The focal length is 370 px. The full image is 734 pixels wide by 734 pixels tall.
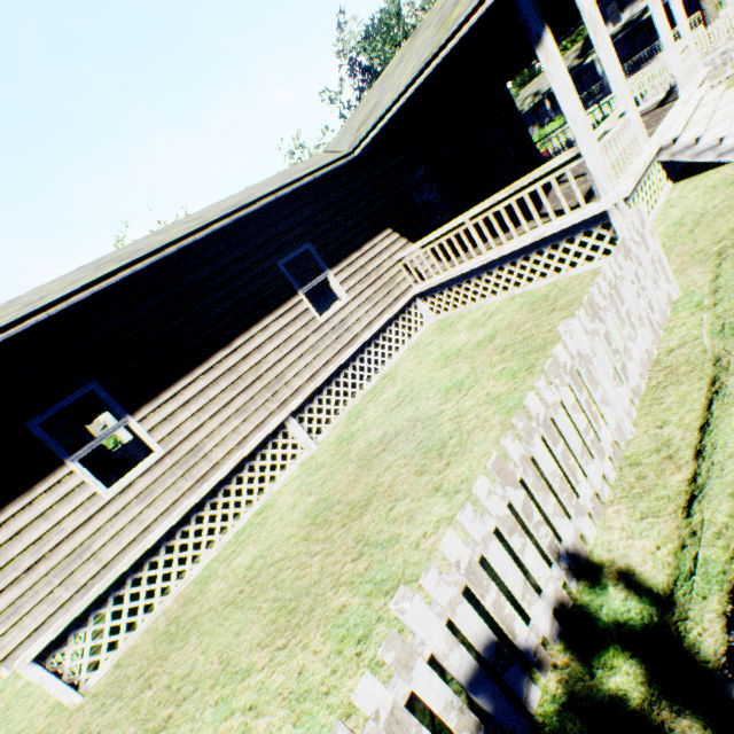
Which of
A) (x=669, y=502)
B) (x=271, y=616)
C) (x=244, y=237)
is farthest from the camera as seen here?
(x=244, y=237)

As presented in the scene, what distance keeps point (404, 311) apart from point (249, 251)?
4230 mm

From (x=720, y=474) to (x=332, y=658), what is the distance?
3487 millimetres

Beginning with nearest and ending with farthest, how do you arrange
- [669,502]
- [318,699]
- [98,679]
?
[669,502], [318,699], [98,679]

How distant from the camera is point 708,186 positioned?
6.81 meters

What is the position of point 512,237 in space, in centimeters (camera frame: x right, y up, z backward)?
(330, 293, -834)

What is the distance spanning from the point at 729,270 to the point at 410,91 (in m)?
5.47

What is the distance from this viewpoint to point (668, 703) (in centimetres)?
186

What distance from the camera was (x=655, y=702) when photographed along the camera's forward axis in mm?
1922

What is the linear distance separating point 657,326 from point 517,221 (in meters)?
6.30

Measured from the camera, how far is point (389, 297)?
953 cm

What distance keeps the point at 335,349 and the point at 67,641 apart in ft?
21.3

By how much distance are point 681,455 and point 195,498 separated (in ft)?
21.8

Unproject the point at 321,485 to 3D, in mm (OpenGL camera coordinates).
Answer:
(-773, -2027, -6266)

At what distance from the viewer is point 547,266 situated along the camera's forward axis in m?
8.44

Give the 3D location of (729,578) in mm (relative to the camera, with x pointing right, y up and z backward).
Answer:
(2079, -1212, -2102)

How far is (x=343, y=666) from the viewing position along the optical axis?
3225 millimetres

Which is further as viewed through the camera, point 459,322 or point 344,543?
point 459,322

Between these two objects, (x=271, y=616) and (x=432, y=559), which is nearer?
(x=432, y=559)

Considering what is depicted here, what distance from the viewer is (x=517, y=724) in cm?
207

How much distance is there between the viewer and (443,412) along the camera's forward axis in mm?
5832

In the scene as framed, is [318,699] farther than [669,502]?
Yes

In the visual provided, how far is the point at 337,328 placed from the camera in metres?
8.53
